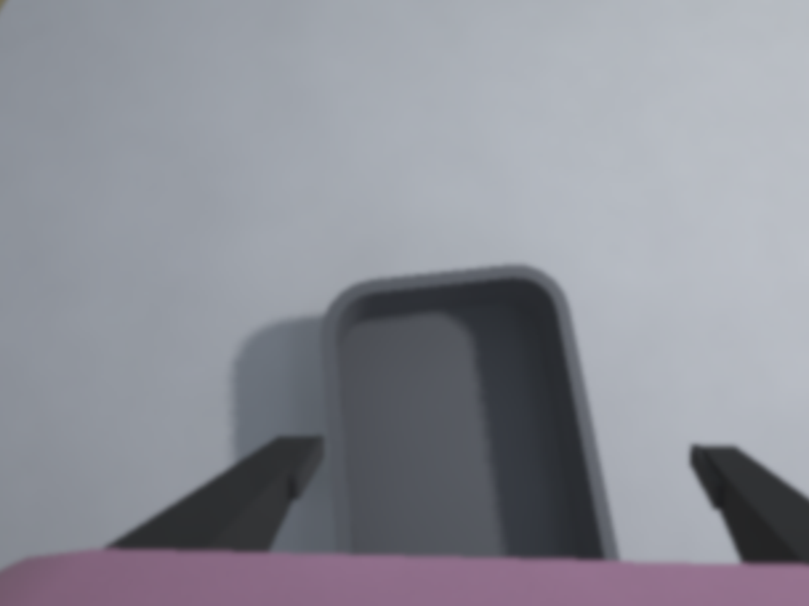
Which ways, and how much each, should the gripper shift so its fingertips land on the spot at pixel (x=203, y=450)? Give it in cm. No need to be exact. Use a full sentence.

Relative to the jaws and in their own frame, the spot at pixel (x=203, y=450) is 17 centimeters to the left, 11 centimeters down and 24 centimeters forward.

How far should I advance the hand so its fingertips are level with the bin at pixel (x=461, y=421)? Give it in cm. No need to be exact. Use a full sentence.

Projected onto the approach axis, the distance from the fingertips to the bin comes to 27 centimeters.

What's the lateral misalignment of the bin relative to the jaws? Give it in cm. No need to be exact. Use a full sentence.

The left/right displacement of the bin relative to the tool tip is 3 centimeters to the left.

